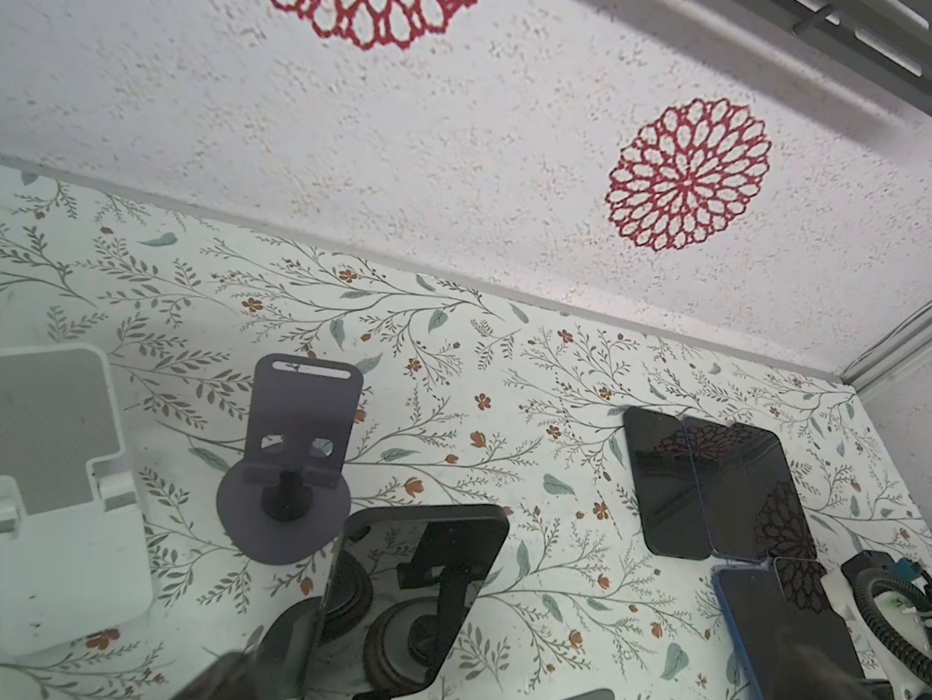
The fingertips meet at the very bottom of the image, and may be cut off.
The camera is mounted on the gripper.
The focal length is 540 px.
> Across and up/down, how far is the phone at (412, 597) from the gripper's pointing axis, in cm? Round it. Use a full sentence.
It's 5 cm to the left and 10 cm down in the gripper's frame.
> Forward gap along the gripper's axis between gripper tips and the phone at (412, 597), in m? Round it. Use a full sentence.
The gripper's remaining advance to be level with the phone at (412, 597) is 0.11 m.
